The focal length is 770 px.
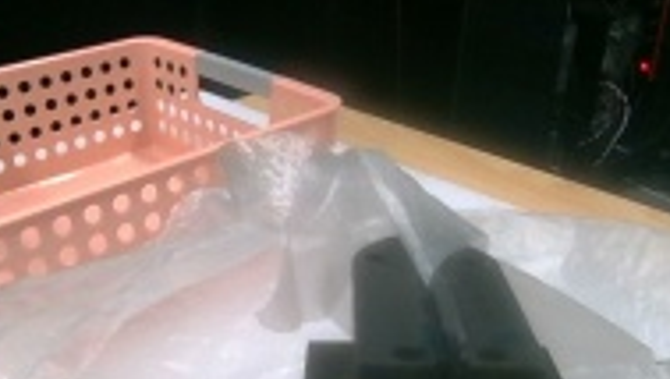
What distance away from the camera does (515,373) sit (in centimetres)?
7.7

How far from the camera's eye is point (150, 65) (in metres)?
0.579

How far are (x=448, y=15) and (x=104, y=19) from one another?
2.176 ft

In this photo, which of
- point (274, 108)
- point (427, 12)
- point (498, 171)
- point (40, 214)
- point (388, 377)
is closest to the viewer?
point (388, 377)

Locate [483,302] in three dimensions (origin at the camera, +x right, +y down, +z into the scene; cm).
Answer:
(1.8, 1.4, 9.3)

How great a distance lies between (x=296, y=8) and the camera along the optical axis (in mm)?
1540

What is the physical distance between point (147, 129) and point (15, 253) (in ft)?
0.898

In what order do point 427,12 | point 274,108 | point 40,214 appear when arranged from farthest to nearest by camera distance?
point 427,12
point 274,108
point 40,214

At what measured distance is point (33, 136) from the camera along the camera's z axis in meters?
0.546

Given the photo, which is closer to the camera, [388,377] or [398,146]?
[388,377]

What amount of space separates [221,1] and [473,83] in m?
0.556

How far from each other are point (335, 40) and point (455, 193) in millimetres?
1031

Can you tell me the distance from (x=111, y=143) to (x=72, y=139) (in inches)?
1.22

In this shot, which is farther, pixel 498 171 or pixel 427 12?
pixel 427 12

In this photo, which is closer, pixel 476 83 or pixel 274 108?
pixel 274 108

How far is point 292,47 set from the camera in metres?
1.568

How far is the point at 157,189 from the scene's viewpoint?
0.375 meters

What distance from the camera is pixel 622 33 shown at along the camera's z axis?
75.19 inches

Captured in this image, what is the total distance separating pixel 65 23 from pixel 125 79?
0.702 metres

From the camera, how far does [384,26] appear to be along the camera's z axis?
1567mm

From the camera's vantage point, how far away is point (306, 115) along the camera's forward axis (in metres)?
0.428

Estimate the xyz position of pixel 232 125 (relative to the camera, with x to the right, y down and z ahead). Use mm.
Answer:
(-68, -41, 524)

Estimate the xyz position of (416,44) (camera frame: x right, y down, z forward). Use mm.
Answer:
(167, -290, 1599)
